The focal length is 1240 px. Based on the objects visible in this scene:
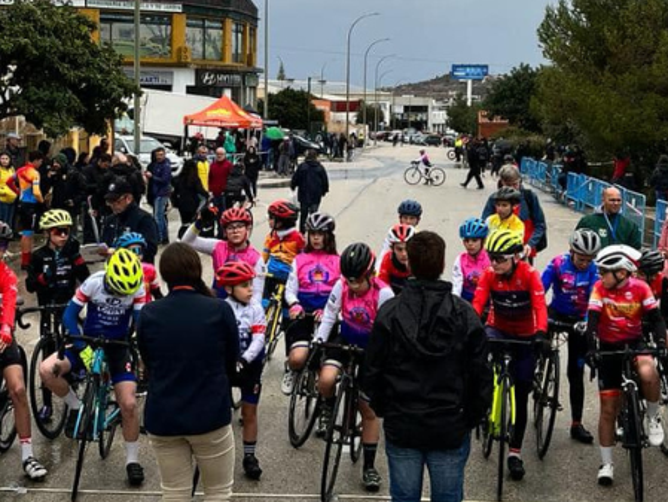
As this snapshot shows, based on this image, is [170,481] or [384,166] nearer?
[170,481]

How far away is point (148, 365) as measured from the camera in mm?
6146

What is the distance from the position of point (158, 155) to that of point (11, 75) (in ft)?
11.1

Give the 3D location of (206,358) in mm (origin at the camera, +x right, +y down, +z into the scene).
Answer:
(-631, 528, 6092)

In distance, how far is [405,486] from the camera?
5.82 meters

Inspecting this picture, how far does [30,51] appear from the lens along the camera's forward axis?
964 inches

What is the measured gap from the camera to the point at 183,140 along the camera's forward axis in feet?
153

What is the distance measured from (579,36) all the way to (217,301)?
38.7 m

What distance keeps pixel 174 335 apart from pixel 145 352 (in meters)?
0.20

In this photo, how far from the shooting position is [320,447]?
30.4 ft

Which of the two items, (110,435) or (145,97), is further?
(145,97)

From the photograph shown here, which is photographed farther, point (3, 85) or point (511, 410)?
point (3, 85)

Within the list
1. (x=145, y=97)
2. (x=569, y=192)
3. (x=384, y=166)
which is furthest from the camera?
(x=384, y=166)

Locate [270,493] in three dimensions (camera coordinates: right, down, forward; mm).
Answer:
(-421, 1594, 8104)

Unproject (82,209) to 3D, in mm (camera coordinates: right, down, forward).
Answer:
(-4307, -712, 21234)

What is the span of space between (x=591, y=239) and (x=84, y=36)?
744 inches

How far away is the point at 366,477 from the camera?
26.8ft

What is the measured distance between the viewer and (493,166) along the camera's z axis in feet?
171

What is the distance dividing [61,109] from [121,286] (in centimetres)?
1809

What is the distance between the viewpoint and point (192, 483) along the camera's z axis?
626 cm

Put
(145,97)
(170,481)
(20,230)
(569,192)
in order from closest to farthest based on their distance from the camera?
(170,481)
(20,230)
(569,192)
(145,97)

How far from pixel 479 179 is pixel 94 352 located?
3302cm

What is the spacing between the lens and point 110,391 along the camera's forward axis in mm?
8456
